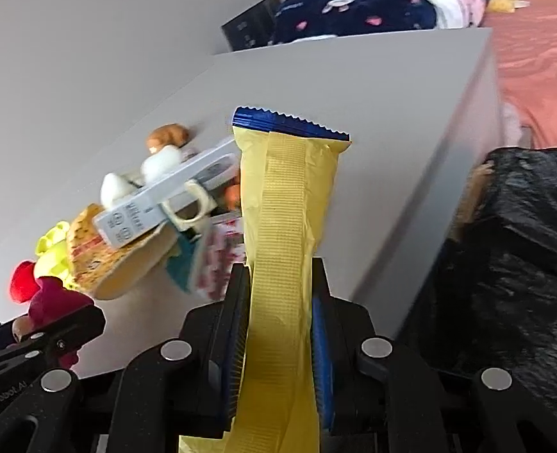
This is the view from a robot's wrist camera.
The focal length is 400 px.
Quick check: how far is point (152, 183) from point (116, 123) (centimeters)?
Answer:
35.6
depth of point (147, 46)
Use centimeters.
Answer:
57.5
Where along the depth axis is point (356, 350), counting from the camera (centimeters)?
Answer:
8.1
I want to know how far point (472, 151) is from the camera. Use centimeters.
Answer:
32.5
